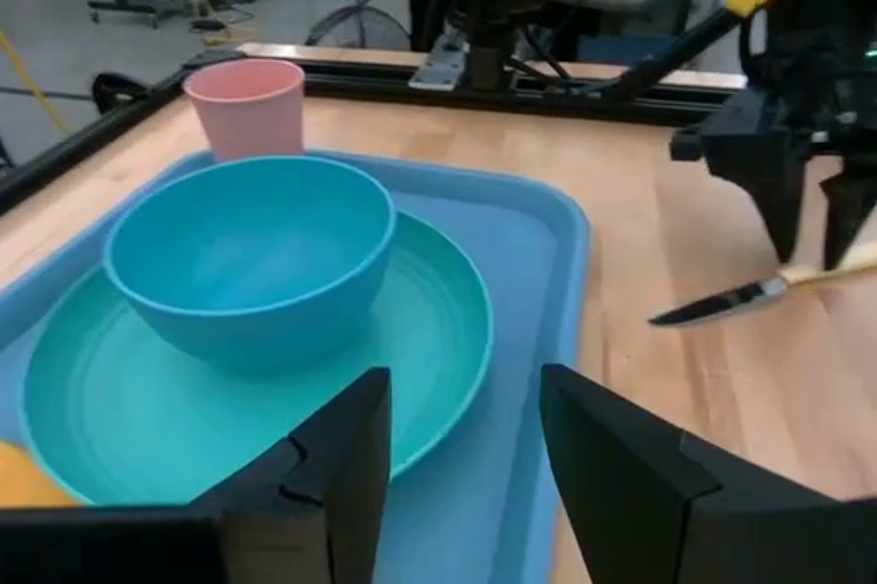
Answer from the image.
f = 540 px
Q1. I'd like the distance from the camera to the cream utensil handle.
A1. About 38.2 cm.

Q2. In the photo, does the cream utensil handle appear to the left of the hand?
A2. No.

